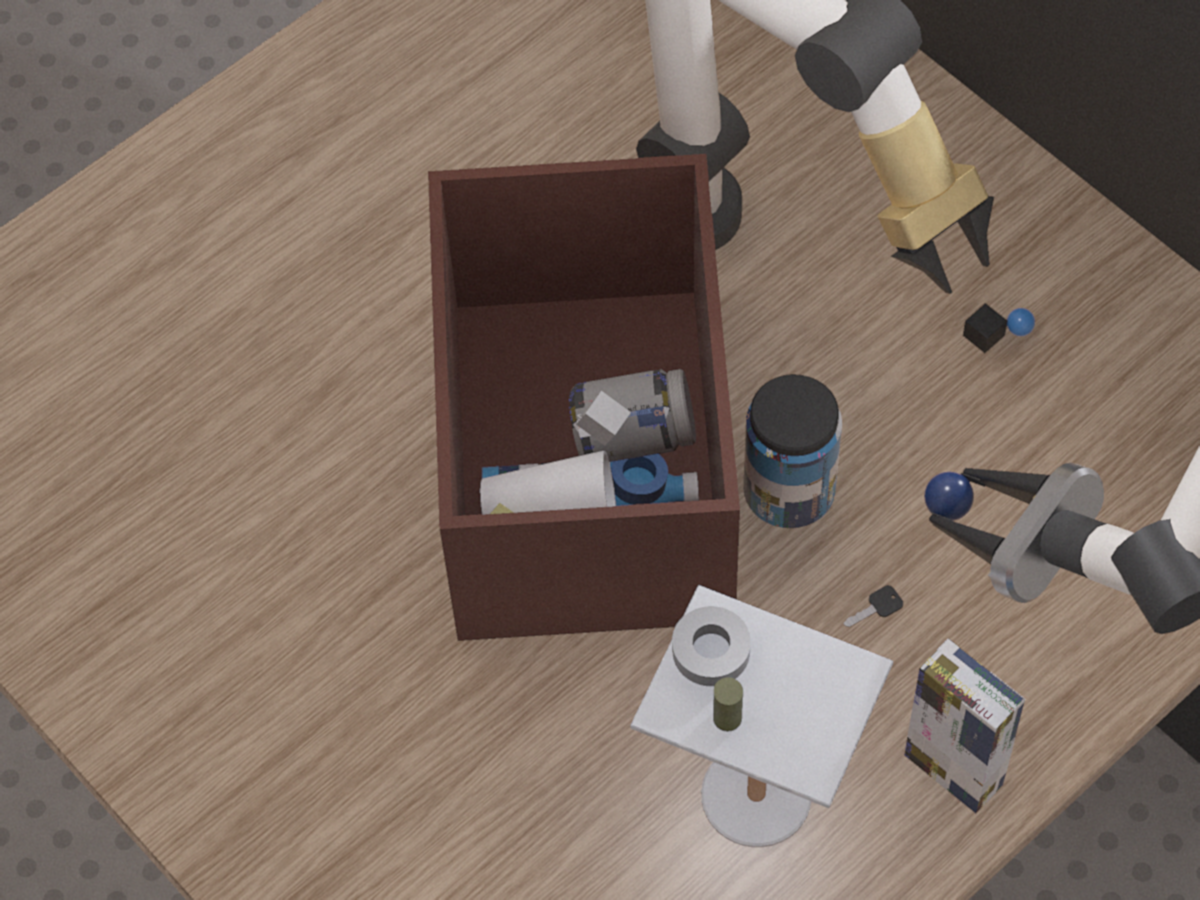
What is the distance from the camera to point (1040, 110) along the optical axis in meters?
2.76

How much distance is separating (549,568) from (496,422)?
0.888 feet

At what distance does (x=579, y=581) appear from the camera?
8.030 ft

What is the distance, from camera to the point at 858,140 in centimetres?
281.4

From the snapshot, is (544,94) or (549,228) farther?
(544,94)

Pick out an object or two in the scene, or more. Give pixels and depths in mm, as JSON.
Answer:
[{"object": "jar", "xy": [648, 416], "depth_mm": 2471}, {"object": "block", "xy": [985, 328], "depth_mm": 2660}]

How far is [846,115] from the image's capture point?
9.286 ft

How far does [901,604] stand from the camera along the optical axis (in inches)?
100.04

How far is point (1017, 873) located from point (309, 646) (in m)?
1.19

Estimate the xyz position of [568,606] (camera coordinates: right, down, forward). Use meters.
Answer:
(-0.029, 0.143, 2.489)

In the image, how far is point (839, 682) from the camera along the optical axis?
2263 millimetres

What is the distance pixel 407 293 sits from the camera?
2.73 meters

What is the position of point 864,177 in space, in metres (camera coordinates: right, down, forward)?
(0.271, -0.279, 2.790)

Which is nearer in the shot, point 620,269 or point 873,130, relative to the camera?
point 873,130

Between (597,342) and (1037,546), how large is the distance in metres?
0.62

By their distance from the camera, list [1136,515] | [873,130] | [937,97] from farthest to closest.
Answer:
[937,97], [1136,515], [873,130]

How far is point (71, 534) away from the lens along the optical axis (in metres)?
2.60

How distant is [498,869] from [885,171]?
27.95 inches
